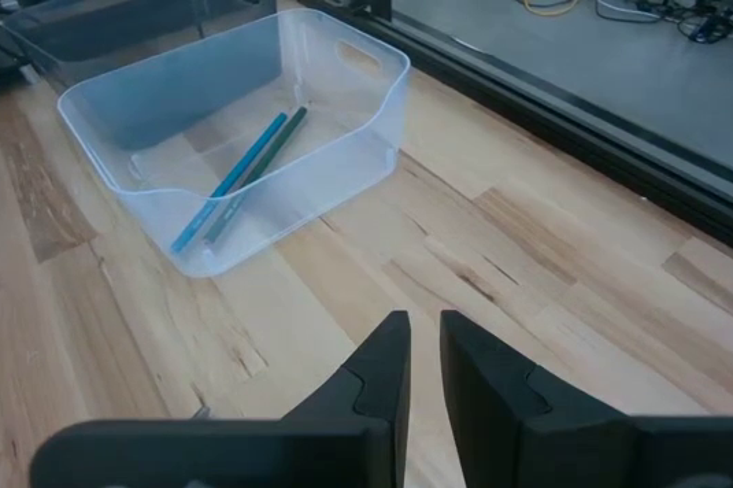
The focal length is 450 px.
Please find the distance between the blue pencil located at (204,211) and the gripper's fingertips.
About 0.175 meters.
